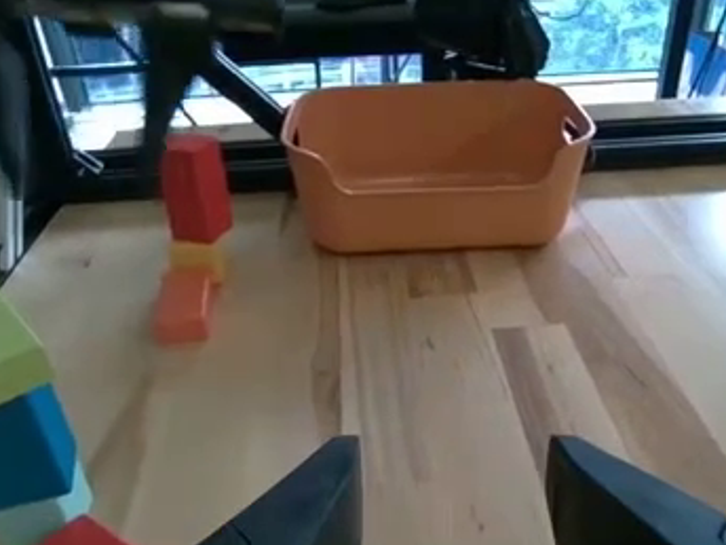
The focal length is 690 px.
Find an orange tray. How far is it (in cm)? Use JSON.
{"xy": [435, 163], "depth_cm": 55.5}
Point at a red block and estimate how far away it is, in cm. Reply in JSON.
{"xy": [197, 193], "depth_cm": 41.9}
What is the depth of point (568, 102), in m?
0.498
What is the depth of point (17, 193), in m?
0.300
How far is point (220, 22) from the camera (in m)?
0.295
